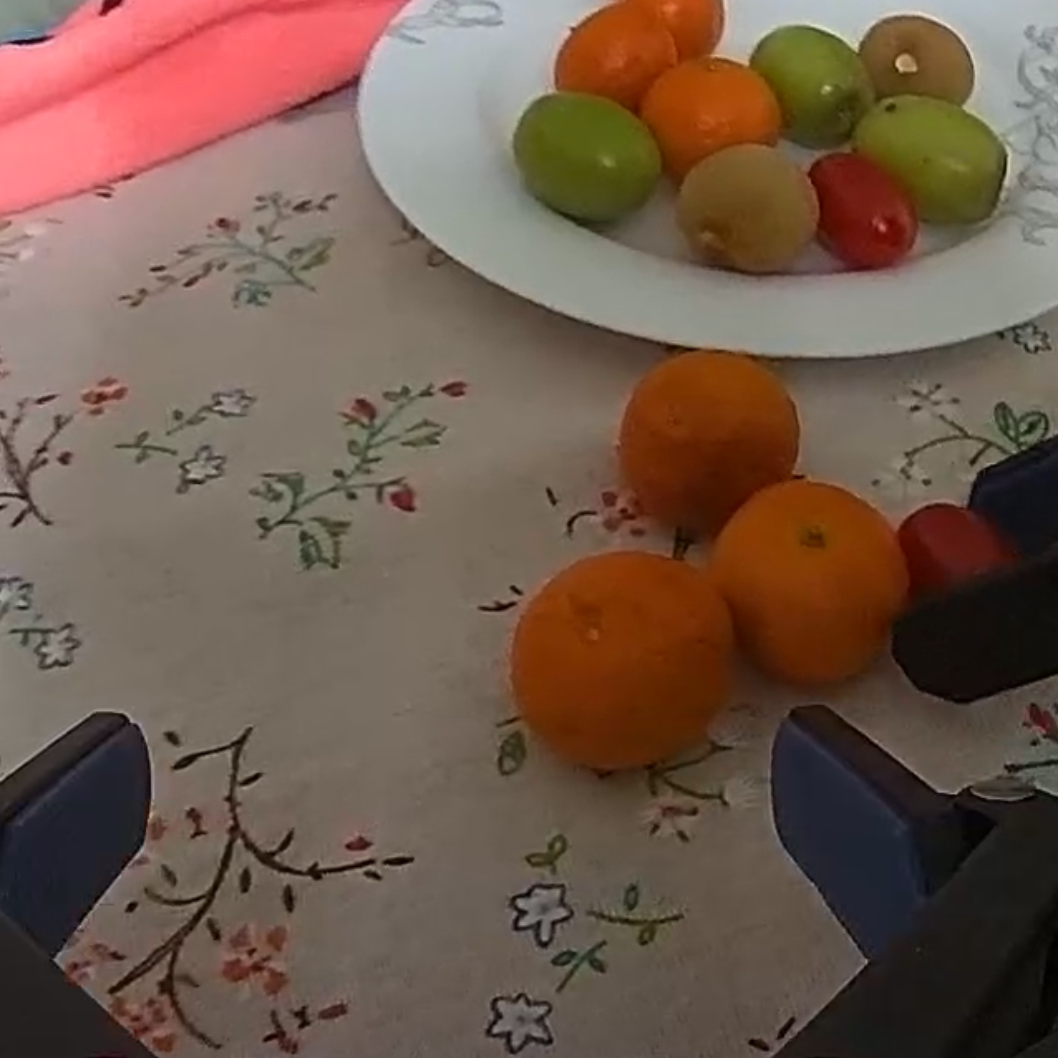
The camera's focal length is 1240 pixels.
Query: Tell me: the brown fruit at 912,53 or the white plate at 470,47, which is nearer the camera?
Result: the brown fruit
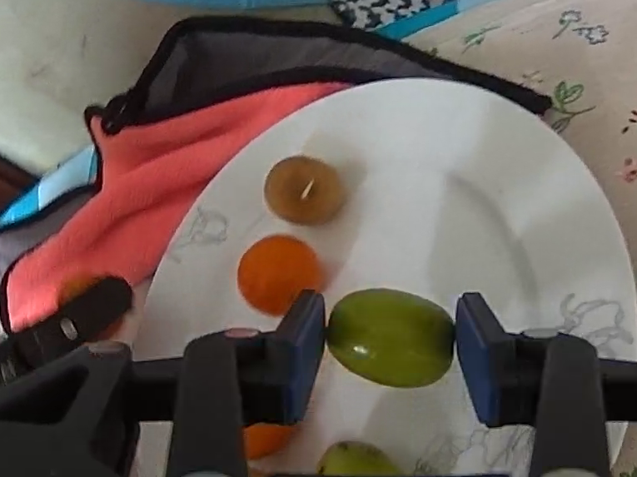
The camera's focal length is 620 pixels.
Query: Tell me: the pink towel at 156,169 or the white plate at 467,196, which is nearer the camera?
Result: the white plate
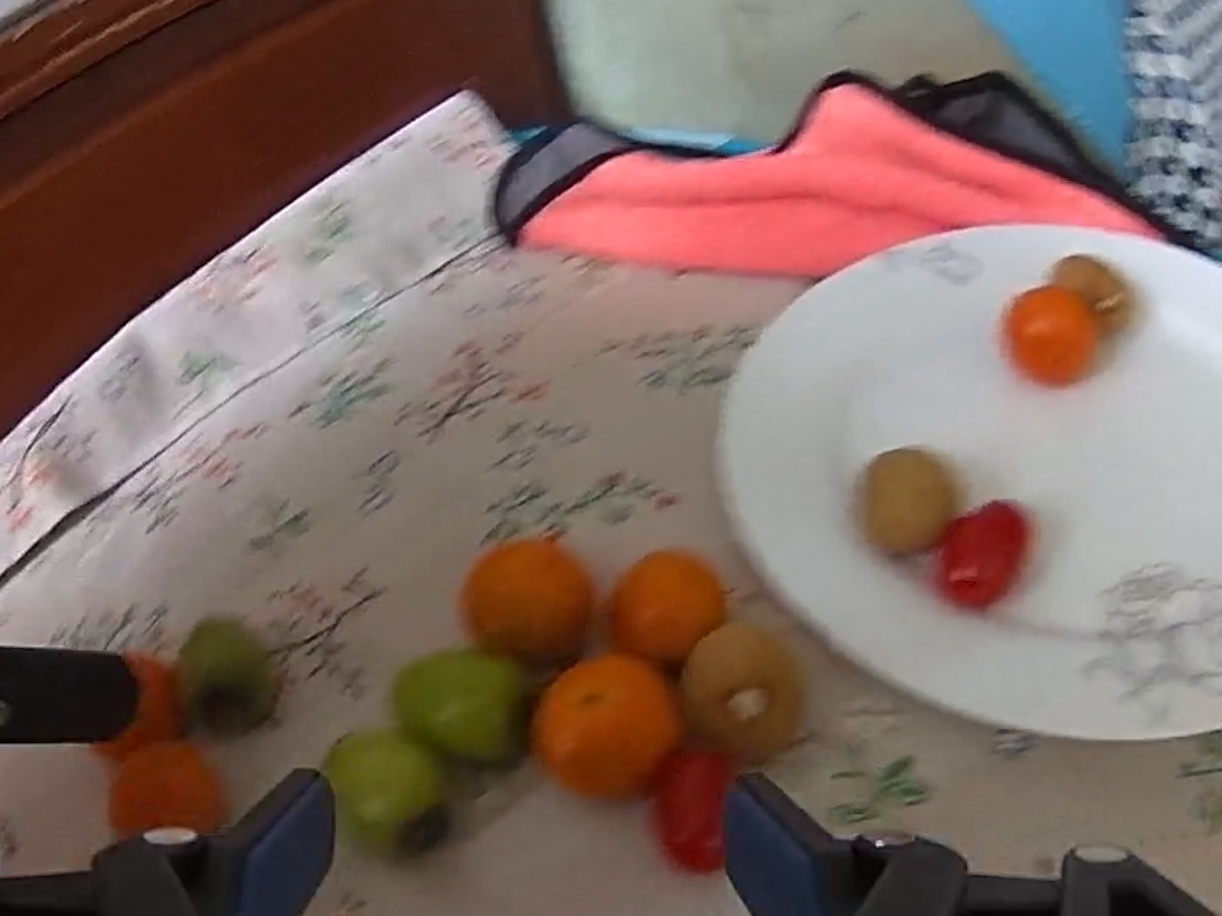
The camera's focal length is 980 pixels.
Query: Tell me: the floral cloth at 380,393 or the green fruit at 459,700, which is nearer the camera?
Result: the green fruit
